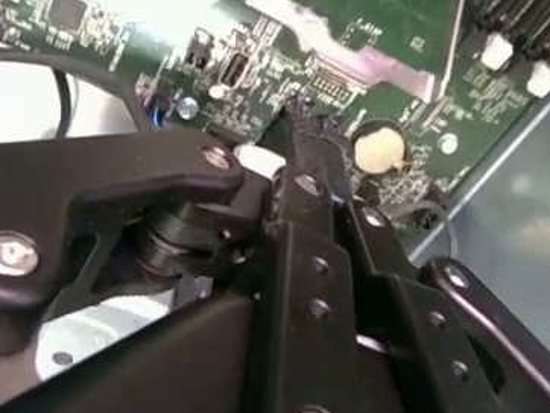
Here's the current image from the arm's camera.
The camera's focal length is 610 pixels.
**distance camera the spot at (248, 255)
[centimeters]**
11.6 cm

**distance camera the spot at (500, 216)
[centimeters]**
22.0 cm

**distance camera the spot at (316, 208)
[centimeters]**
12.0 cm

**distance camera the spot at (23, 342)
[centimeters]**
6.9 cm

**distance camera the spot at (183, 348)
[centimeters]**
7.5 cm

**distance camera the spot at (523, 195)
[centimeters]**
21.3 cm

